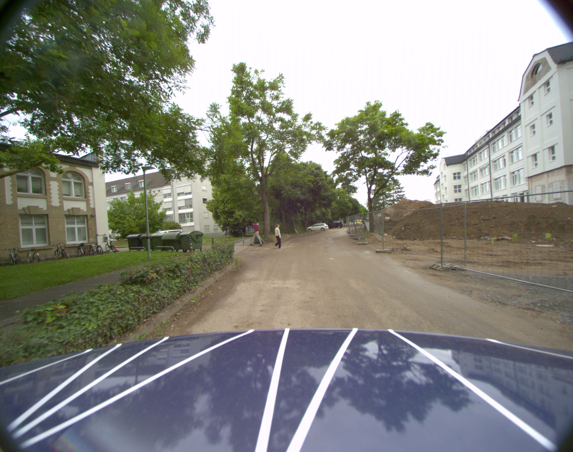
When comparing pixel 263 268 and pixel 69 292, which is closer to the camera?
pixel 69 292

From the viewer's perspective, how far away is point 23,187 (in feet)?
55.8

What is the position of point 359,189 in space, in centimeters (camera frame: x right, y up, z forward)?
(741, 401, 2074)

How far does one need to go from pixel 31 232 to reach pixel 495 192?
6993 centimetres

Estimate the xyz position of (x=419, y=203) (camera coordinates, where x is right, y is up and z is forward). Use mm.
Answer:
(18704, 3528, 28519)

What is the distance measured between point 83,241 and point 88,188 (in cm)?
445

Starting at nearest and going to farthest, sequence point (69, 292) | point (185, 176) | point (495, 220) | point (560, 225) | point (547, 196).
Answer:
point (69, 292)
point (185, 176)
point (560, 225)
point (495, 220)
point (547, 196)

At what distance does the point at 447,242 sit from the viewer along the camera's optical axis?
11.8m

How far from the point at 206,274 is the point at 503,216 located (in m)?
16.7

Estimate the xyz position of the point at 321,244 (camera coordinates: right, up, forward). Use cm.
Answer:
(272, -127, 1594)

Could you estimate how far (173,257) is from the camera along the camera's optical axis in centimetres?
1152

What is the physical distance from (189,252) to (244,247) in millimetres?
4641

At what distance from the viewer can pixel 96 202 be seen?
16.9 m

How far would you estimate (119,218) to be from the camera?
31.7 m

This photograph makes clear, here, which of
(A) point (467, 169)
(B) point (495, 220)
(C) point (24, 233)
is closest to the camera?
(B) point (495, 220)

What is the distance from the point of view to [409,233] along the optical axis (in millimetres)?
15252

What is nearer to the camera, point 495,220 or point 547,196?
point 495,220

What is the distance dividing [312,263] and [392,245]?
626 centimetres

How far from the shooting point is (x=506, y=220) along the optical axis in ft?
38.7

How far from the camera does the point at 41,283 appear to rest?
21.0ft

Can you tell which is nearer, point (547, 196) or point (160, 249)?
point (160, 249)

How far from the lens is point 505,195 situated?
40127 mm

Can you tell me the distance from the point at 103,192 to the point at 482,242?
90.7 feet
